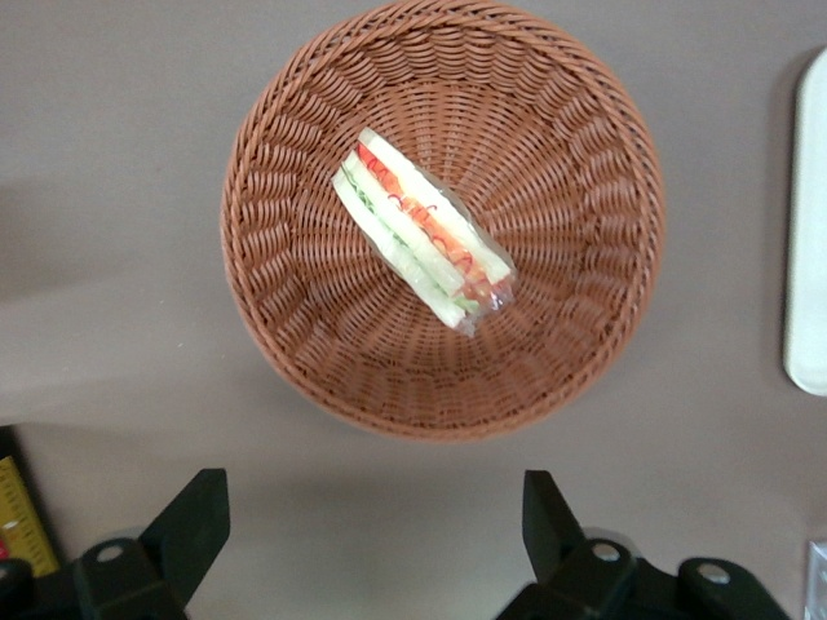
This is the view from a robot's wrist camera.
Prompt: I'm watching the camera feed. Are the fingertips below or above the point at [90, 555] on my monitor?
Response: Above.

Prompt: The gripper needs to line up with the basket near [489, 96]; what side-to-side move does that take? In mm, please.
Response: Right 63 mm.

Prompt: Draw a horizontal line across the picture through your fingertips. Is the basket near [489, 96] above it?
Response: Yes.

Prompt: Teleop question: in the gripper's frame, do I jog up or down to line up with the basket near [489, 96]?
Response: Up.

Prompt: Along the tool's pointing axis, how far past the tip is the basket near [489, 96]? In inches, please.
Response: Roughly 8.3 in.

